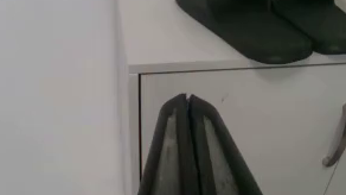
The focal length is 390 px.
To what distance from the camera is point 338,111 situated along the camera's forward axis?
37.0 cm

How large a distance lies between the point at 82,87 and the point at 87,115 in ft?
0.175

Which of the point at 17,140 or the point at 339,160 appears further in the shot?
the point at 17,140

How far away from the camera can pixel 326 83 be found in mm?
348

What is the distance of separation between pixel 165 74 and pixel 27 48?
1.026 ft

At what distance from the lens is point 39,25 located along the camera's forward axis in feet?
1.738

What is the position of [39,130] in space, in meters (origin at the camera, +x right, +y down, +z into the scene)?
(-0.218, 0.053, 0.618)

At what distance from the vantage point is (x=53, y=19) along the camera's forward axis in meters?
0.530

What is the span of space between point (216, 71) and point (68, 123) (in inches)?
14.66

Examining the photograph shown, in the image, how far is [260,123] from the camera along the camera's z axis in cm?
35.9

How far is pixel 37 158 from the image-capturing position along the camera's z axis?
64.9cm

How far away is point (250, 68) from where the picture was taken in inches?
12.67

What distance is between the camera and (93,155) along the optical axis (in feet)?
2.181

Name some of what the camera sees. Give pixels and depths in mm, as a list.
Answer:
- black slippers (270, 7): 366 mm

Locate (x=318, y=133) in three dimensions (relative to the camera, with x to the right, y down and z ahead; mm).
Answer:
(142, 36, 384)

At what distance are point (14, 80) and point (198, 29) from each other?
1.102 feet

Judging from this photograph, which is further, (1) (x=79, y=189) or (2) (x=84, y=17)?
(1) (x=79, y=189)
